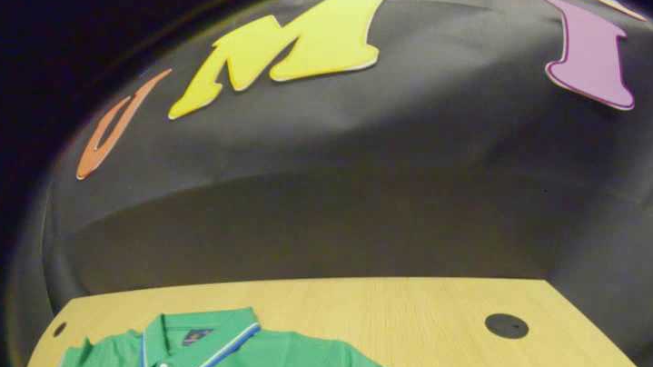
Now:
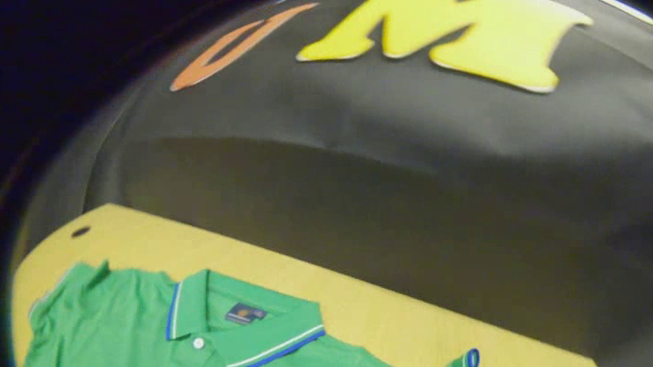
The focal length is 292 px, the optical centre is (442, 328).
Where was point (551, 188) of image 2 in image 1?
[406, 137]
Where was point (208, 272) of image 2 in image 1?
[162, 317]
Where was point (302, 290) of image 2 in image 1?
[241, 303]
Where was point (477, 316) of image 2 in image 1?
[406, 274]
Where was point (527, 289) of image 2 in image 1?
[435, 234]
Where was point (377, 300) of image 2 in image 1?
[306, 290]
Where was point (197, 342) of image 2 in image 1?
[162, 366]
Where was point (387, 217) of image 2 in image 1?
[283, 217]
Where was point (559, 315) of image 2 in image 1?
[481, 249]
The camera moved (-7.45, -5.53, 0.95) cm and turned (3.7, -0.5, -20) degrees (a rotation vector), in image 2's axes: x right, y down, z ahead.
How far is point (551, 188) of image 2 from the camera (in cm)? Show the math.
In image 1: (406, 137)
Lens distortion: too large to triangulate
Depth by eye ~ 27.3 cm
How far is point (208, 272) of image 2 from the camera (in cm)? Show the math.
In image 1: (162, 317)
Lens distortion: too large to triangulate
Depth by eye ~ 25.2 cm
